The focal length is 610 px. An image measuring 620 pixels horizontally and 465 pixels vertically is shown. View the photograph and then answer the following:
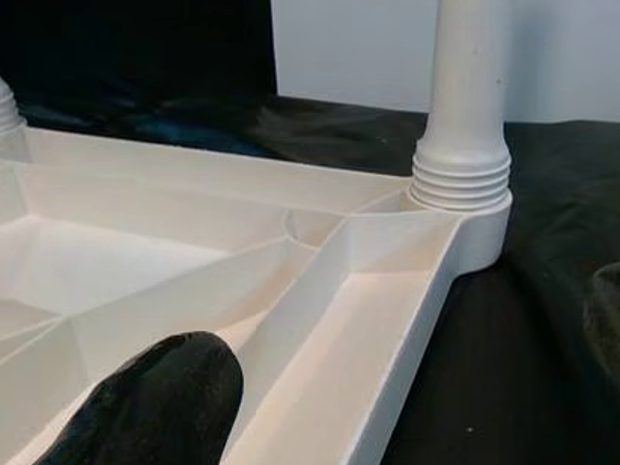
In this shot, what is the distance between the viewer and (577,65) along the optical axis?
0.458m

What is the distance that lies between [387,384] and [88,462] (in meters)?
0.146

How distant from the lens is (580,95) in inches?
18.12

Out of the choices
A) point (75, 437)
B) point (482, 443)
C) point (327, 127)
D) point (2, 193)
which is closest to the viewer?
point (75, 437)

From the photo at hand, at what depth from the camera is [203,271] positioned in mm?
281

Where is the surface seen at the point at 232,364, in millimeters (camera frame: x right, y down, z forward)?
(-12, 21, 99)

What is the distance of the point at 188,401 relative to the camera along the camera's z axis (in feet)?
0.268

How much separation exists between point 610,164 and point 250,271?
0.952 ft

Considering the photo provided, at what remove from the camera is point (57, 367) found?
0.755 ft

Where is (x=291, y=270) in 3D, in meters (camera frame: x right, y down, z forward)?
(-0.009, 0.019, 0.310)

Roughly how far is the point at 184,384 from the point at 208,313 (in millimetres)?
198

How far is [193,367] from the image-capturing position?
0.287ft

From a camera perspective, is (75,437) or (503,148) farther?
(503,148)

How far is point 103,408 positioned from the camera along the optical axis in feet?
0.241

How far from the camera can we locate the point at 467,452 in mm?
228

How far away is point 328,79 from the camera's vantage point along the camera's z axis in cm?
56.2

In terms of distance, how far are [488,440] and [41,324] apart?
0.177 m

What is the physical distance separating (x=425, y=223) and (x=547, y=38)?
0.252 metres

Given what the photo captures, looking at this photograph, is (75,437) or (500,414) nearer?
(75,437)

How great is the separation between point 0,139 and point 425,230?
307mm

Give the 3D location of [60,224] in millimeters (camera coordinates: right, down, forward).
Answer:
(-153, -4, 389)

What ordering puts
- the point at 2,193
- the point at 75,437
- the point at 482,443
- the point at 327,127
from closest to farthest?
the point at 75,437 → the point at 482,443 → the point at 2,193 → the point at 327,127
